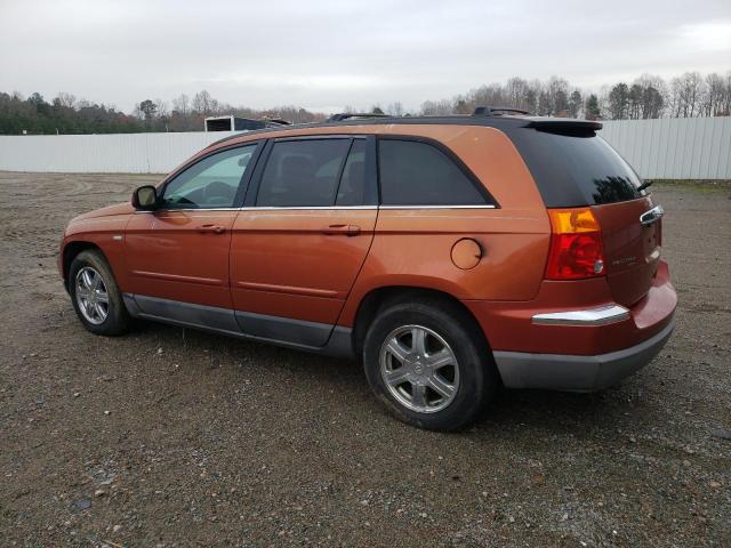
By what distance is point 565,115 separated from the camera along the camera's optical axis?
389 cm

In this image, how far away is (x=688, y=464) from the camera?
2994mm

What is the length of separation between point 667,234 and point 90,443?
9.84 metres

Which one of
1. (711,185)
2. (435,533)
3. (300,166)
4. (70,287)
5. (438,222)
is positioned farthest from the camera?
(711,185)

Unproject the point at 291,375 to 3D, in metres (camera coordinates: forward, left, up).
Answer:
(4.25, 0.53, -0.73)

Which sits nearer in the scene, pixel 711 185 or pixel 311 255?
pixel 311 255

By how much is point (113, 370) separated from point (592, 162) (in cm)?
360

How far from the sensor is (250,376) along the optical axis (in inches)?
167

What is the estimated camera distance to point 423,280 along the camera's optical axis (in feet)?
10.3

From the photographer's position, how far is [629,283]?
3.11 m

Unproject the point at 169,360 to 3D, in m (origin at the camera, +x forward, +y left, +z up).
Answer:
(4.58, 1.53, -0.67)

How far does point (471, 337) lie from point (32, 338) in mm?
4007

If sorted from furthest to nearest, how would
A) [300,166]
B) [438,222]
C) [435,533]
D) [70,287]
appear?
[70,287] > [300,166] > [438,222] > [435,533]

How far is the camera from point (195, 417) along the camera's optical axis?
3.62m

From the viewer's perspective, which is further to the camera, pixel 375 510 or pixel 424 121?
pixel 424 121

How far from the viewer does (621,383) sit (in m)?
3.97

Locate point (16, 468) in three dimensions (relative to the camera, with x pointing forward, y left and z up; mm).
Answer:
(3074, 1830, -1021)

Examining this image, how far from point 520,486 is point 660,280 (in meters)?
1.70

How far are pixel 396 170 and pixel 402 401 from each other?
1351mm

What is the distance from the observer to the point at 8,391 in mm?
4020

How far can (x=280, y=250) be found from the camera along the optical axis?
12.2 feet

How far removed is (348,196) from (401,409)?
1302mm

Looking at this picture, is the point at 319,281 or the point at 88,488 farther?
the point at 319,281
